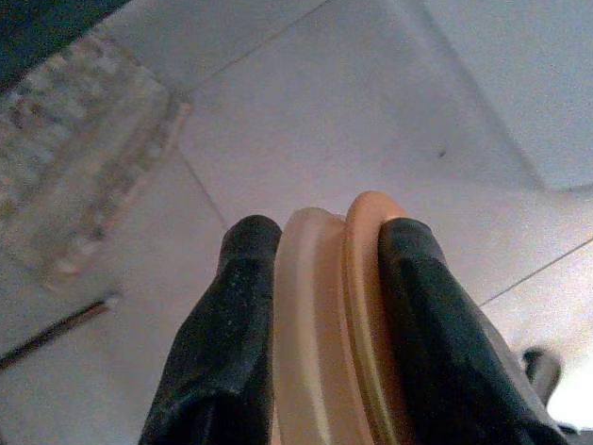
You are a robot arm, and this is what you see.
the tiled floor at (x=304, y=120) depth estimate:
67.1 centimeters.
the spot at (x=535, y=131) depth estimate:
57.9 centimeters.
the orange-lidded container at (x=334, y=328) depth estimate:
7.0 centimeters.
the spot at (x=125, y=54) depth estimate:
68.1 centimeters.
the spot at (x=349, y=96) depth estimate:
66.5 centimeters.
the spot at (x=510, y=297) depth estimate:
63.7 centimeters.
